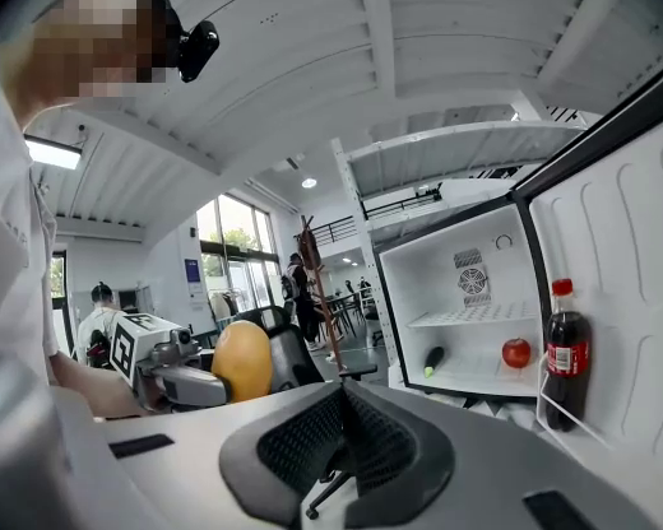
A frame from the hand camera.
Comparing the spot at pixel (420, 358) and the spot at pixel (519, 328), the smaller distance from the camera belongs to the spot at pixel (519, 328).
Between the spot at pixel (487, 266) and the spot at pixel (420, 143), the one lying at greater depth is the spot at pixel (420, 143).
The camera's distance to the spot at pixel (455, 279) comes out to 0.56 m.
The spot at pixel (209, 274) sits 3.88 m from the camera.
Along the camera's viewing axis, the spot at pixel (386, 117) is 1.57 m out.
The vector from the spot at pixel (209, 274) to the spot at pixel (519, 328) has a length of 4.74 m.
